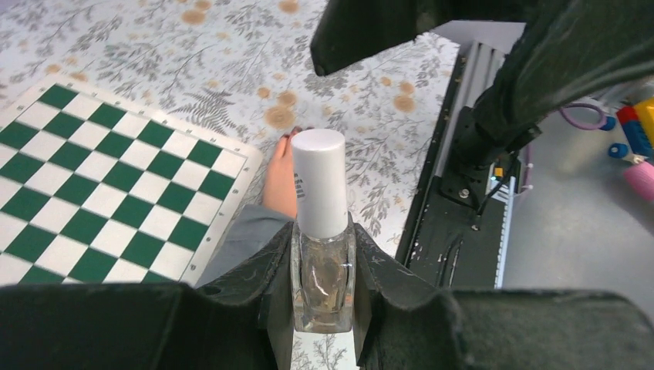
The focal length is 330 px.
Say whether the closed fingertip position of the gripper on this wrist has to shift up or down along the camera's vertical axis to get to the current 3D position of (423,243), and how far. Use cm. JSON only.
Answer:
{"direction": "down", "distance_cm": 5.8}

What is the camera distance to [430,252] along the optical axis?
451mm

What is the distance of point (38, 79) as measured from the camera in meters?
0.468

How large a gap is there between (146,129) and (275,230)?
25.3 centimetres

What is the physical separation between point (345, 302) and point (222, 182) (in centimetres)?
37.3

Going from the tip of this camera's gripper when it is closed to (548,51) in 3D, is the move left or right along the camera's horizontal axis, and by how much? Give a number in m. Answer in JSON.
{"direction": "right", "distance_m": 0.045}

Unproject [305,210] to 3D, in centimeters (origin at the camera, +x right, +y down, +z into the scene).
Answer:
(-0.7, 0.6, 9.9)

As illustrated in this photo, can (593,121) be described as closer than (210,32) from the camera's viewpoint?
No

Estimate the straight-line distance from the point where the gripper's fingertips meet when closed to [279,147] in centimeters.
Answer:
32.2

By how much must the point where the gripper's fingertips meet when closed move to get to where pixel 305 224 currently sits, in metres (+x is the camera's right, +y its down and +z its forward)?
(-0.005, -0.008, -0.048)

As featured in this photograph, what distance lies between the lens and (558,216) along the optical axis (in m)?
0.523

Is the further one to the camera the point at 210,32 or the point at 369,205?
the point at 210,32

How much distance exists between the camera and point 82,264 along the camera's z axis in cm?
36.6

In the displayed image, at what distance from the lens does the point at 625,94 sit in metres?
0.648

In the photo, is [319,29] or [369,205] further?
[369,205]

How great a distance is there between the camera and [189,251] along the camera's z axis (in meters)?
0.394

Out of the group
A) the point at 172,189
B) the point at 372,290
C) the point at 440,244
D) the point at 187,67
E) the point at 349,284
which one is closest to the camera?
the point at 372,290

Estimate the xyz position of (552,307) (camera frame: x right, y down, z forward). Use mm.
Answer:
(22, 12, 32)

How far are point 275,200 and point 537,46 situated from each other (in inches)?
14.21

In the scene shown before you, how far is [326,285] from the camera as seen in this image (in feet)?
0.336

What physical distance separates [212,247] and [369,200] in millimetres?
219

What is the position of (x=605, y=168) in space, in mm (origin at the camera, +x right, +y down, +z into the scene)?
(501, -37, 594)

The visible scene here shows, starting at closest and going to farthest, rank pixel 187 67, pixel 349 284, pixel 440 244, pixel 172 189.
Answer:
1. pixel 349 284
2. pixel 172 189
3. pixel 440 244
4. pixel 187 67

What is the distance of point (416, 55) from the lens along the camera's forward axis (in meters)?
0.648

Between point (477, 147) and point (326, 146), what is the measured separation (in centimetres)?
46.5

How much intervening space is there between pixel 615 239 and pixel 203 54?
73.2 centimetres

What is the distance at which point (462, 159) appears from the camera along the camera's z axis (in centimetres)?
52.3
